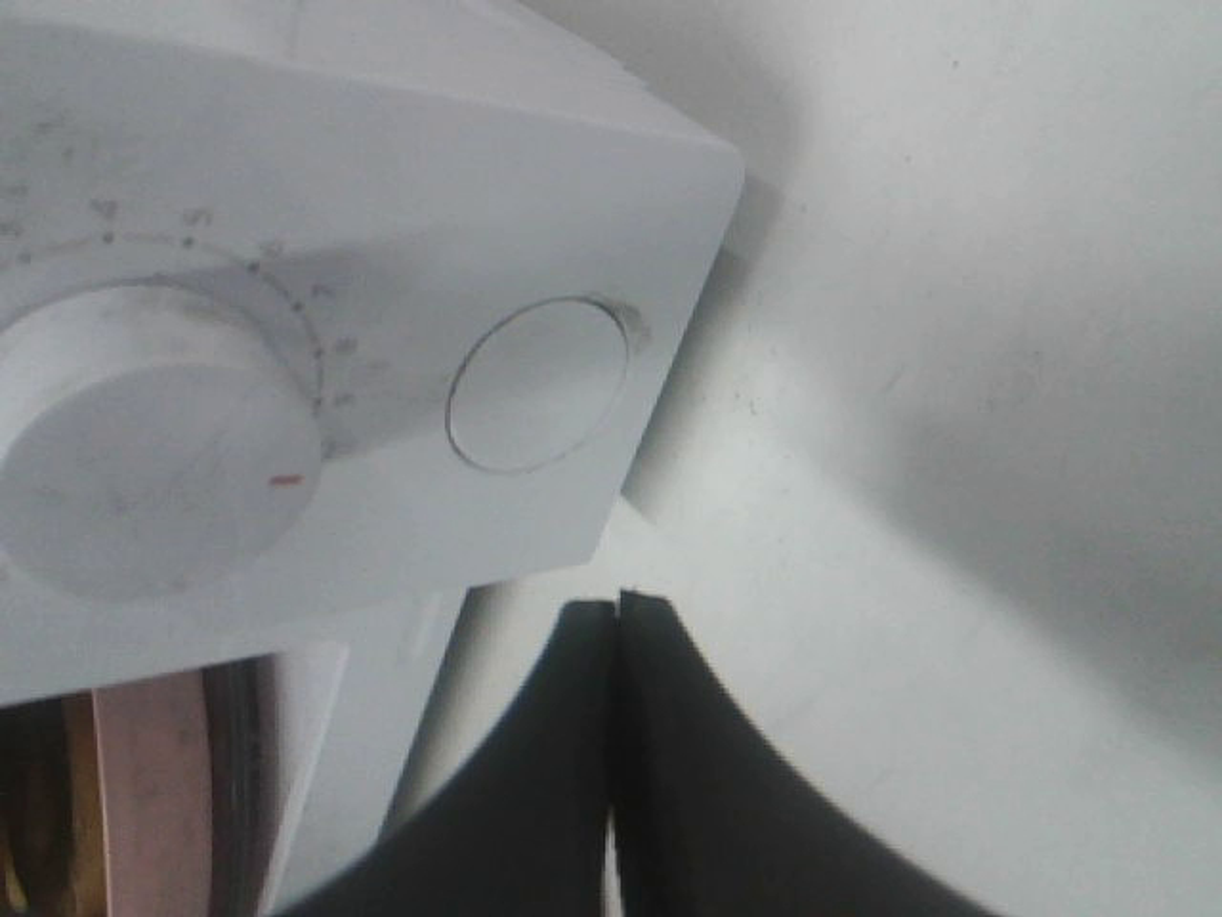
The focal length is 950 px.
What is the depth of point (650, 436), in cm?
21.0
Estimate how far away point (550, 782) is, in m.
0.076
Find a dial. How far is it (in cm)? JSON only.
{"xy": [144, 461], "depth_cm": 11.2}
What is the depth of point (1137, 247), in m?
0.131
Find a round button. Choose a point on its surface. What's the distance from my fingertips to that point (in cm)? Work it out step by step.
Where the fingertips would meet: pixel (612, 668), depth ≈ 12.0 cm
Round button: pixel (539, 383), depth ≈ 16.3 cm
Ahead = object depth - fingertip depth = 16.3 - 12.0 = 4.3 cm
Right of the fingertips ≈ -1.2 cm
Down from the fingertips ≈ -3.8 cm
Straight-line distance = √(ahead² + right² + down²) = √(4.3² + (-1.2)² + (-3.8)²) = 5.9 cm
